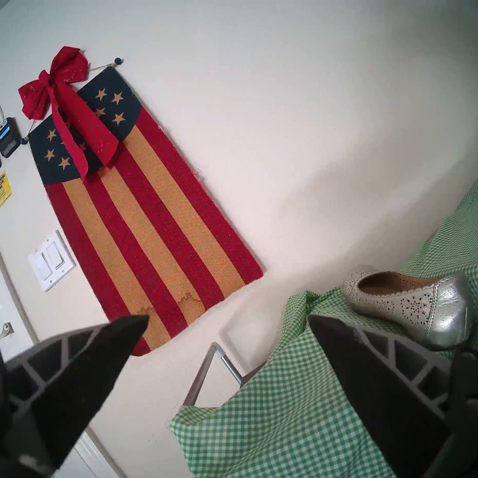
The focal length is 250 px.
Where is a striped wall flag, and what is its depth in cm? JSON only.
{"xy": [158, 252], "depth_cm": 54.8}
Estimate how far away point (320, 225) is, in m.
0.515
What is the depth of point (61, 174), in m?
0.603
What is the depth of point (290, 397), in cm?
22.9
